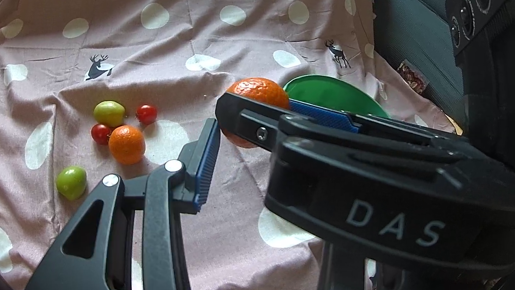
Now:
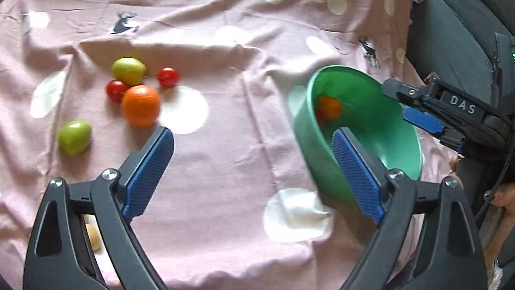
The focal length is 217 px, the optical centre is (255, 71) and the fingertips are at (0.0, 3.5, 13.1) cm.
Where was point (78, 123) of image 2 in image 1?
[73, 169]
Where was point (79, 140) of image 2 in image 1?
[77, 185]
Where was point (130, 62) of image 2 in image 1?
[110, 104]
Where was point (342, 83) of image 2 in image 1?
[314, 91]
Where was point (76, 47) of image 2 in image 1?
[57, 97]
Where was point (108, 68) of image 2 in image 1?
[90, 113]
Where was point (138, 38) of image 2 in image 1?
[113, 80]
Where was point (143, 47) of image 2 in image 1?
[119, 89]
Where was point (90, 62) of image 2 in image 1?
[73, 110]
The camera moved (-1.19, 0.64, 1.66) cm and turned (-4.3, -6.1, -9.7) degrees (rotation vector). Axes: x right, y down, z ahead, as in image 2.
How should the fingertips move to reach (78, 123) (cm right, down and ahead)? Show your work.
In image 1: (73, 169)
Lens distortion: too large to triangulate
Depth by eye ≈ 16.3 cm
Right of the camera ≈ -18.2 cm
Down from the camera ≈ 5.4 cm
From the fingertips = (right, down, depth) - fingertips = (-18.2, 5.4, 16.3) - (0.0, 3.5, 13.1) = (-18.2, 1.9, 3.2) cm
Would closing now pinch that exact spot? no
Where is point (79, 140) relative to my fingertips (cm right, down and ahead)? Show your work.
In image 1: (77, 185)
Lens distortion: too large to triangulate
Depth by eye ≈ 15.5 cm
Right of the camera ≈ -17.6 cm
Down from the camera ≈ 7.0 cm
From the fingertips = (right, down, depth) - fingertips = (-17.6, 7.0, 15.5) - (0.0, 3.5, 13.1) = (-17.6, 3.5, 2.4) cm
Would closing now pinch that exact spot? no
